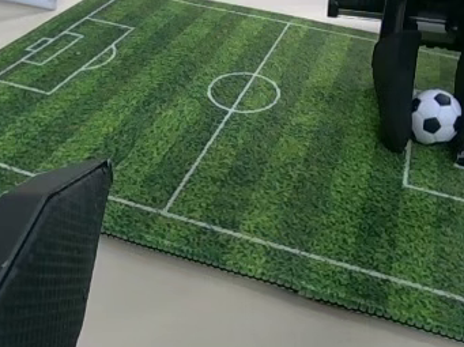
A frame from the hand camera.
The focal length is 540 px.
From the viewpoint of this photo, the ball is 21.4 centimetres away.
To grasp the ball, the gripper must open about 1.9 centimetres.
